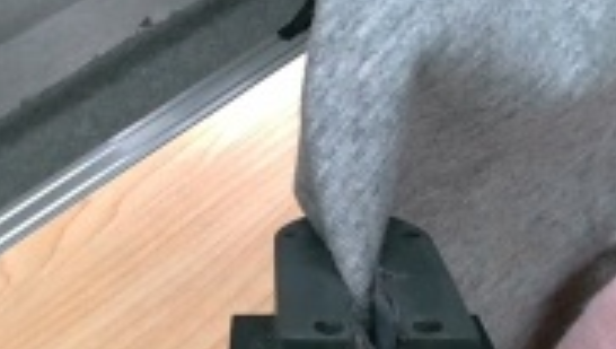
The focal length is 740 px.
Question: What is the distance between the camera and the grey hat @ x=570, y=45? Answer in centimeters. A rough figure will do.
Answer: Roughly 14 centimeters from the viewpoint.

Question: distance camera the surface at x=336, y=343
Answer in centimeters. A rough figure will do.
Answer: Roughly 8 centimeters from the viewpoint.

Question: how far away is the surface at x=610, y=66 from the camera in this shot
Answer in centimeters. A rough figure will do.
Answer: Maybe 15 centimeters.

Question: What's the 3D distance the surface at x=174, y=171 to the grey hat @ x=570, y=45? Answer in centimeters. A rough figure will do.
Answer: Close to 30 centimeters.

